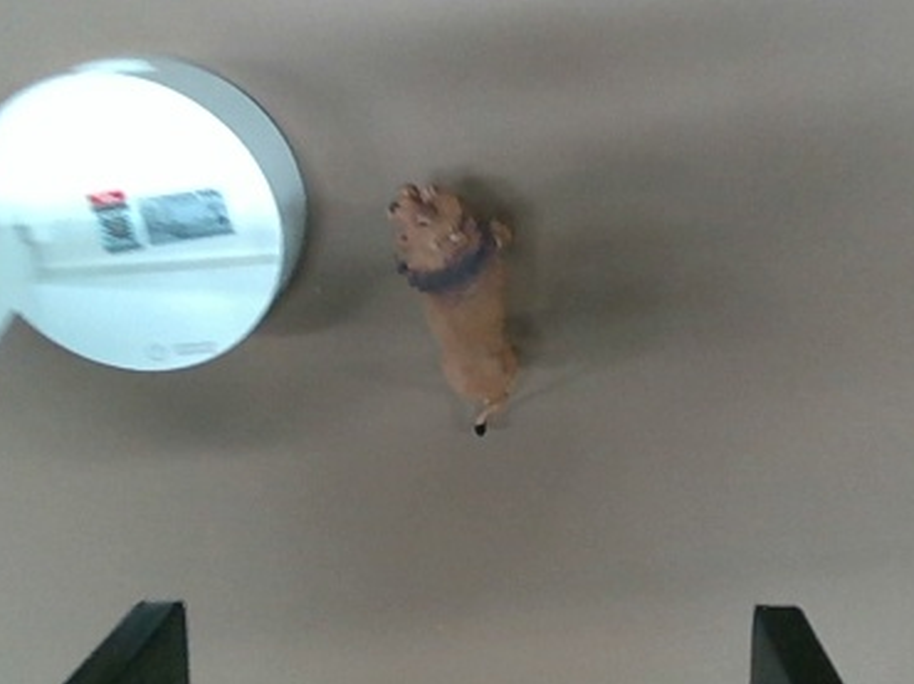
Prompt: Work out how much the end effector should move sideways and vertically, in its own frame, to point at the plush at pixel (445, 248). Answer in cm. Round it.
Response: Left by 2 centimeters, up by 5 centimeters

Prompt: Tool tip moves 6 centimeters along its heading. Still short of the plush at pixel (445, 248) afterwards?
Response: Yes

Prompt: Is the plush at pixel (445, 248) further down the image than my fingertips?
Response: No

